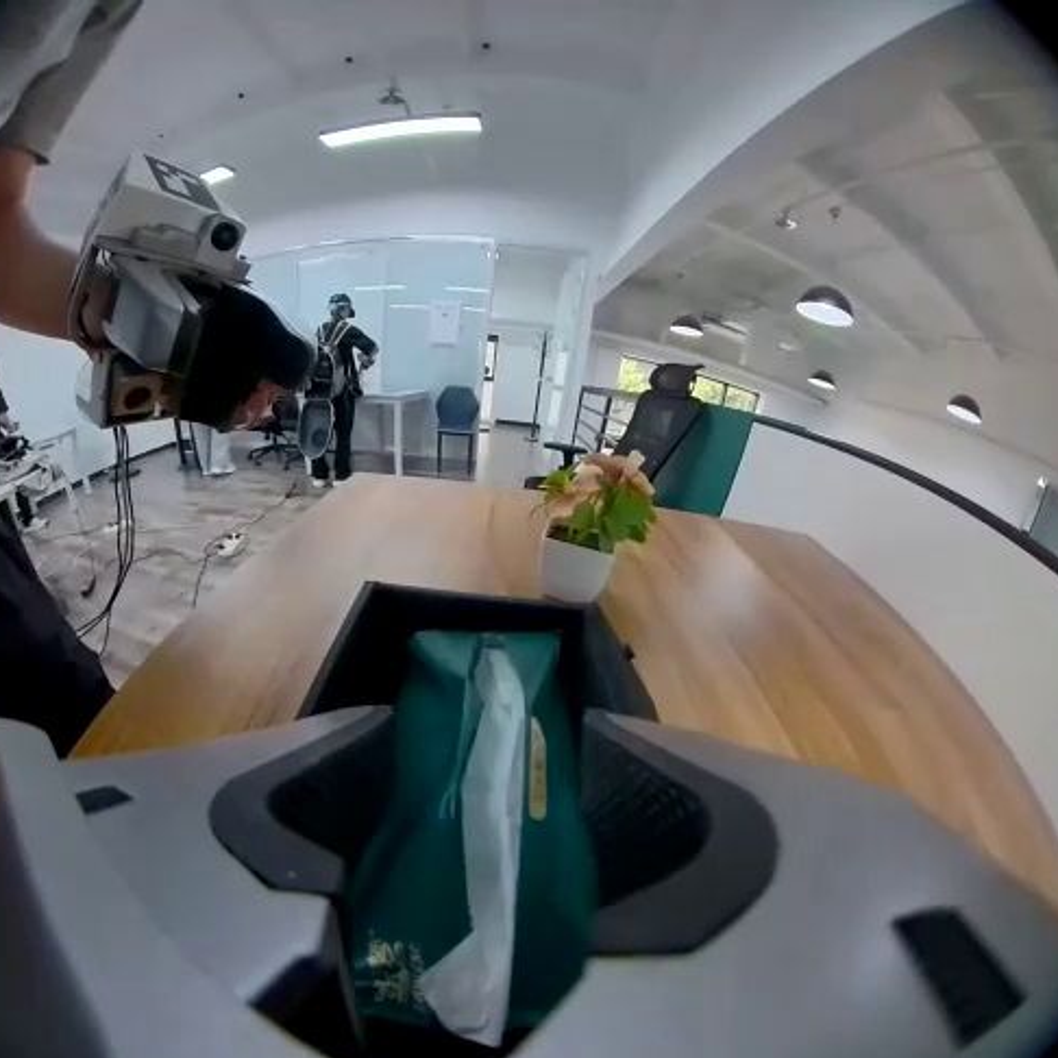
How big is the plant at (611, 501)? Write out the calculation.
True size ≈ 9.3 cm
Opposite edges: (543, 505), (649, 500)
Size in the image = √((649 − 543)² + (505 − 500)²) = 106 px
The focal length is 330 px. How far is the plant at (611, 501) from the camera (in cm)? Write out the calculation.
Depth = focal length × true size ÷ size in the image = 330 × 9.3 ÷ 106 = 29.0 cm
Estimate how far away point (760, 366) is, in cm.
450.2
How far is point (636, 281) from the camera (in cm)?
416.2
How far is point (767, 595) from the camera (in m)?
0.376
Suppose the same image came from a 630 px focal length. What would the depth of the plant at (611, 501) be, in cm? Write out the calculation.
Depth = focal length × true size ÷ size in the image = 630 × 9.3 ÷ 106 = 55.3 cm
